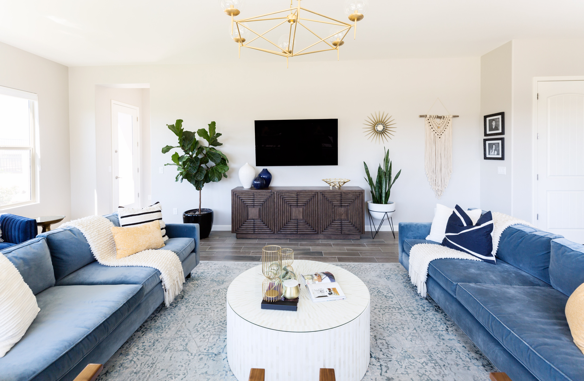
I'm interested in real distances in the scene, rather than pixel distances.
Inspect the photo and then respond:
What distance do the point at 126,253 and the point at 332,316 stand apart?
1.80 metres

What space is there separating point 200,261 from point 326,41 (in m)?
2.71

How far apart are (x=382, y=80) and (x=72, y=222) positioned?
4485 mm

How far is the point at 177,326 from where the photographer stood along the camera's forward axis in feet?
7.29

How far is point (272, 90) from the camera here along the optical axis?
16.3 feet

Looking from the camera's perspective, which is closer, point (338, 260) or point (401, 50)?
point (338, 260)

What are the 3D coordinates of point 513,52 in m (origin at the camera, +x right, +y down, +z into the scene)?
(2.94, -1.83, 4.07)

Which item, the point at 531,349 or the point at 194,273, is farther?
the point at 194,273

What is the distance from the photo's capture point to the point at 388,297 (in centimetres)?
266

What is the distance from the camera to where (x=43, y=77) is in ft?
15.0

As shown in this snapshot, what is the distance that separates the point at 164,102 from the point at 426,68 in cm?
425

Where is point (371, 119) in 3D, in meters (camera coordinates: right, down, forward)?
(1.28, -1.14, 4.93)

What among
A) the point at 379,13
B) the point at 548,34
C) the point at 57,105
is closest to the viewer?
the point at 379,13

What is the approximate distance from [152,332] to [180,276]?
20.6 inches

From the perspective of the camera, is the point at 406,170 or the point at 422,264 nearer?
the point at 422,264

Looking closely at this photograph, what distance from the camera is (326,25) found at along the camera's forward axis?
3.55 m

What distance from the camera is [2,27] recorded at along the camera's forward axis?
3.56 m

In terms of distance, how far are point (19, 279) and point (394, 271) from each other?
3.04 metres

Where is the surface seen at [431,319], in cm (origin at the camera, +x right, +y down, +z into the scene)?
(104, 96, 229)

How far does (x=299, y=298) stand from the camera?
1854 millimetres

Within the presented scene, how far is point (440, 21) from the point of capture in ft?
11.3

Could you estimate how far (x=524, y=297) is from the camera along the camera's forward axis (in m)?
1.79

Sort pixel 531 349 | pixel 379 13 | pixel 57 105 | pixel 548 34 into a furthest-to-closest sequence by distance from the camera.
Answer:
1. pixel 57 105
2. pixel 548 34
3. pixel 379 13
4. pixel 531 349
